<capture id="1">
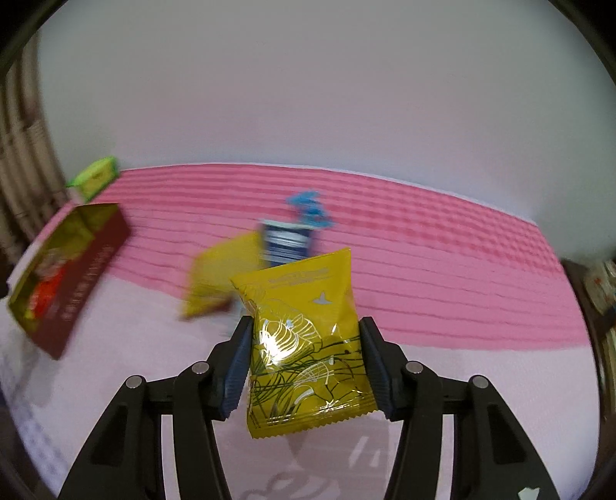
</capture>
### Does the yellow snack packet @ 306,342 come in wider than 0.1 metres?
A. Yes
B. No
B

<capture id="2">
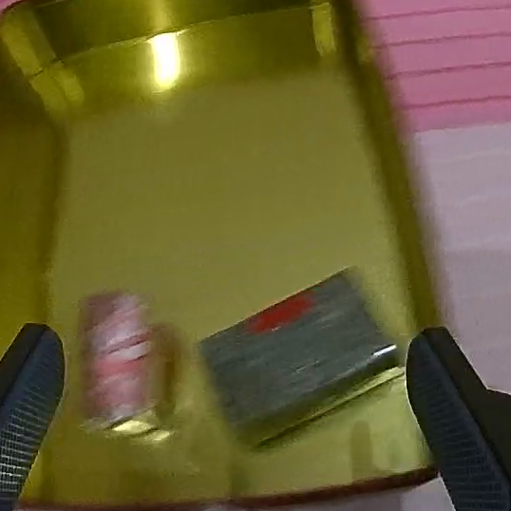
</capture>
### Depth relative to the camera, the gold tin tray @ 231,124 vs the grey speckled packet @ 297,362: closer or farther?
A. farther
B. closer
A

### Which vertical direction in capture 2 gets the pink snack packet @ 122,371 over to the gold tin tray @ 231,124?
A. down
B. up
B

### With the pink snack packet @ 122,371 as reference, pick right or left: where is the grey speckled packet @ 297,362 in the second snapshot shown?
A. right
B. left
A

